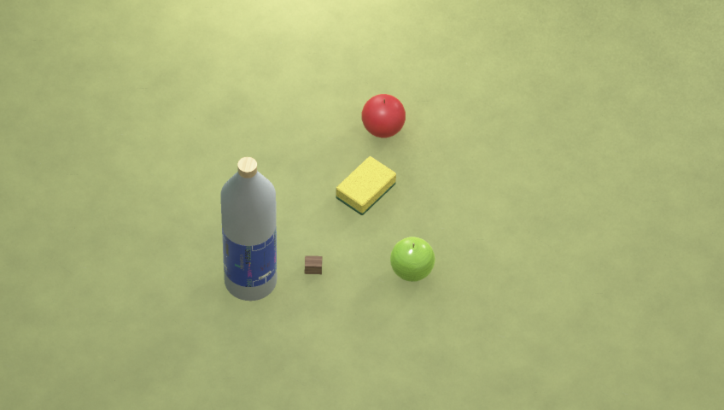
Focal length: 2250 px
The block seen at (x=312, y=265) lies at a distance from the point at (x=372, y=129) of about 0.3 metres.
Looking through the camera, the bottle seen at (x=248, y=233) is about 3.6 metres away.
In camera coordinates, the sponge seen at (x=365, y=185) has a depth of 3.9 metres.
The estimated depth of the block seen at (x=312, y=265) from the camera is 3.8 metres.
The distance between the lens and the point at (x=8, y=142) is 3.9 metres.
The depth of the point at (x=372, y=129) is 3.9 metres.
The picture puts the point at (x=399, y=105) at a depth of 3.9 metres.
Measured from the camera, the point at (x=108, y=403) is 3.6 metres away.
